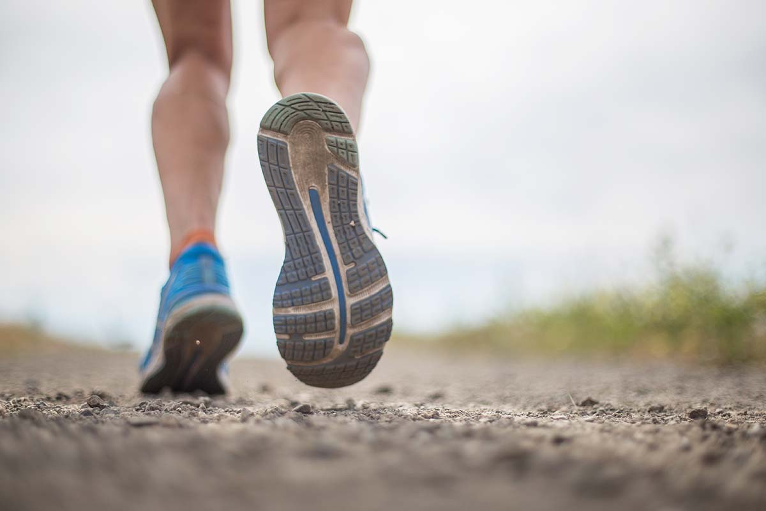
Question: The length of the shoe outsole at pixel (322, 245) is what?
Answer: Best guess, 11.0in.

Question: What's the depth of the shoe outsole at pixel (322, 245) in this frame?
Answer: Estimated at 31.9in.

